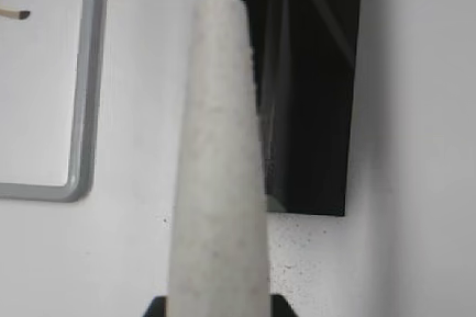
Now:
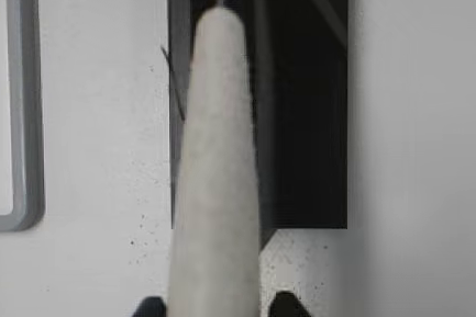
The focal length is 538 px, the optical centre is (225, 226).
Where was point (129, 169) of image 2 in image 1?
[166, 156]
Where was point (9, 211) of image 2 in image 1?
[63, 183]
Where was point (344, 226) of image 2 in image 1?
[343, 215]
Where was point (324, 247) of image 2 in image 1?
[325, 232]
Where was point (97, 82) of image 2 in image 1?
[147, 84]
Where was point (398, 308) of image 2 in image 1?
[385, 289]
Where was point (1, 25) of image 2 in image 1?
[74, 33]
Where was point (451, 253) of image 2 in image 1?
[432, 245]
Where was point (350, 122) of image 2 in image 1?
[353, 129]
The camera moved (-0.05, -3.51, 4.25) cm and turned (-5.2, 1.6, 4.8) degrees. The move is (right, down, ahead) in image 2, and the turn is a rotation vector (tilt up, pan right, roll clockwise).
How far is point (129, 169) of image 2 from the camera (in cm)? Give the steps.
Same point in image 1: (166, 156)
Lens distortion: small
With the camera's turn undone = (166, 156) rotated by (5.2, -1.6, -4.8) degrees = (142, 111)
Disparity in y = 111 - 169 = -58 px
Pixels from centre = 111 - 226 = -115 px
Depth = (focal length * move down - pixels from centre * move ahead) / disparity = (538 * (-3.51) - (-115) * 4.25) / (-58) = (-1888.38 - (-488.75)) / (-58) = -1399.63 / (-58) = 24.1 cm
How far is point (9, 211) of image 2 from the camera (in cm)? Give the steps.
Same point in image 1: (63, 183)
Lens distortion: small
With the camera's turn undone = (63, 183) rotated by (5.2, -1.6, -4.8) degrees = (40, 148)
Disparity in y = 148 - 211 = -63 px
Pixels from centre = 148 - 226 = -78 px
Depth = (focal length * move down - pixels from centre * move ahead) / disparity = (538 * (-3.51) - (-78) * 4.25) / (-63) = (-1888.38 - (-331.5)) / (-63) = -1556.88 / (-63) = 24.7 cm
